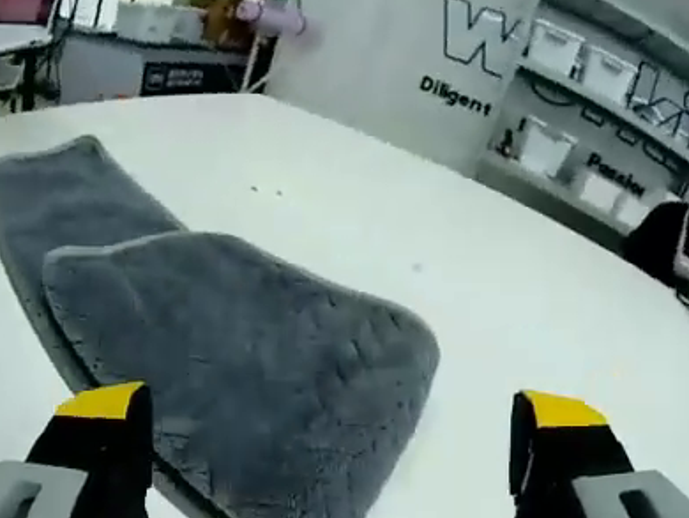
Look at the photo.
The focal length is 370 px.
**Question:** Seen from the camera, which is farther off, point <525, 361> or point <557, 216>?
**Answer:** Point <557, 216>

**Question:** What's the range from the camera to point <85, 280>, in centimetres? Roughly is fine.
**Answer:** 20 centimeters

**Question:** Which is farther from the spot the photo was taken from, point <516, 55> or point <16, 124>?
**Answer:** Point <516, 55>

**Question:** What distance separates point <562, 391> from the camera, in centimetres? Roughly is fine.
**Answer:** 30 centimeters

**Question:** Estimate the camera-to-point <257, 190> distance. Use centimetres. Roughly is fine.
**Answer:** 47 centimeters

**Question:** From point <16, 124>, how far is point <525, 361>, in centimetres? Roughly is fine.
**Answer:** 79 centimeters

